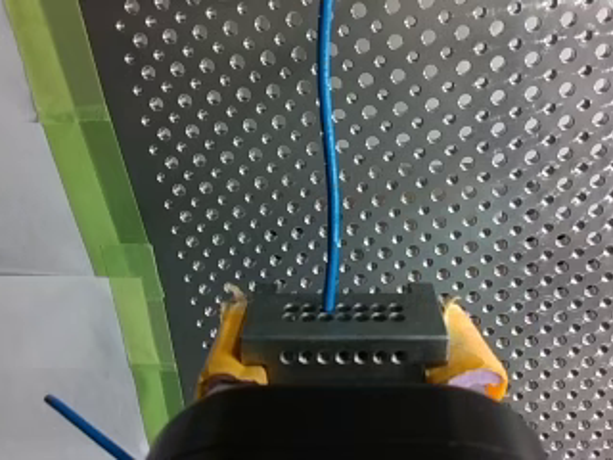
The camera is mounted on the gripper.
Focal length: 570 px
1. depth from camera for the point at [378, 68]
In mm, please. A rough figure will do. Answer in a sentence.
It's about 359 mm away.
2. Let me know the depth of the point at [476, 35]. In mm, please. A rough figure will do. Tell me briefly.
About 343 mm.
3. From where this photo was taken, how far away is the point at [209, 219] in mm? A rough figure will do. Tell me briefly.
Roughly 419 mm.
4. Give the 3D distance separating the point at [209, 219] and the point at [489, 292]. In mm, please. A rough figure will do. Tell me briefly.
Best guess: 208 mm.
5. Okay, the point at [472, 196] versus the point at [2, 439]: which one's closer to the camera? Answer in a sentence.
Pretty sure it's the point at [472, 196].
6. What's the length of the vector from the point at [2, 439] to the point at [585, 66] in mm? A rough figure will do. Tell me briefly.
593 mm or so.
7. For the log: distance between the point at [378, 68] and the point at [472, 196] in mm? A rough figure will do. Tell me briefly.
About 105 mm.
